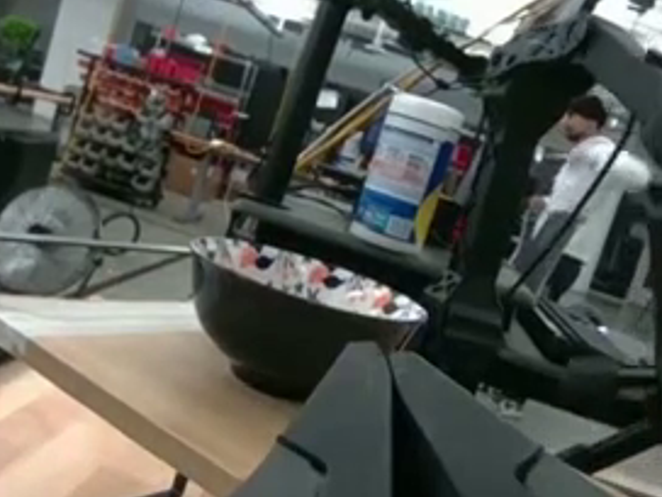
[request] Which has more distance from the camera: point 64,444 or point 247,300?
[reply] Point 64,444
[request] Of point 110,101 and point 487,79, which has the smaller depth?
[reply] Point 487,79
[request] Tell me the distance from the camera to point 354,398.
[reply] 0.087 metres
[request] how much further is point 110,103 than point 135,330 from the cam
[reply] 2.106 metres
[request] What's the straight distance from point 110,103 over to point 64,444?
[reply] 2.146 metres
